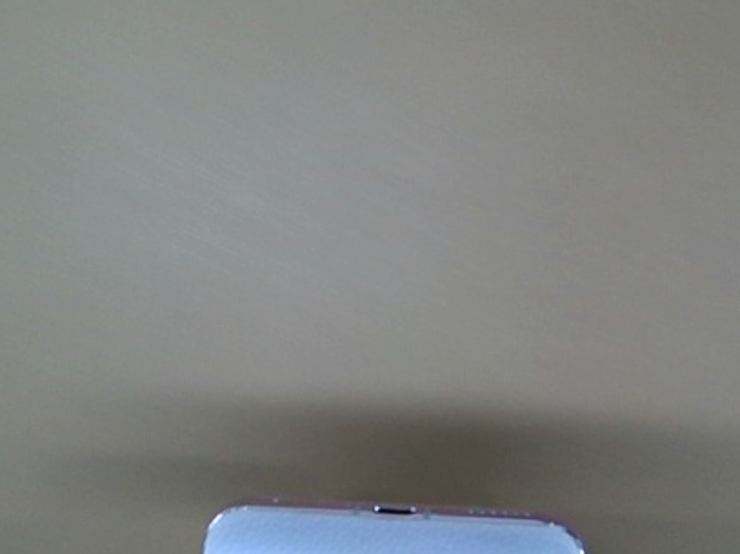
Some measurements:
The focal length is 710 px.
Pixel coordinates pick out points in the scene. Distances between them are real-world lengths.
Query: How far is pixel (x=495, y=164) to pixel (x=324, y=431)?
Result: 9.8 cm
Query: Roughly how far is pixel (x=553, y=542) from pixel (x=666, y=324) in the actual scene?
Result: 11.7 cm
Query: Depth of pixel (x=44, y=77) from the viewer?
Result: 22.2 cm
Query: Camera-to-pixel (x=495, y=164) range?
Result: 22.0 cm
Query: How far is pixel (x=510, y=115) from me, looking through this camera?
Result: 22.1 cm
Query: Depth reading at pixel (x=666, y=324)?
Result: 21.7 cm
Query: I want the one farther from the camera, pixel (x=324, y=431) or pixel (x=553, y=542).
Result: pixel (x=324, y=431)
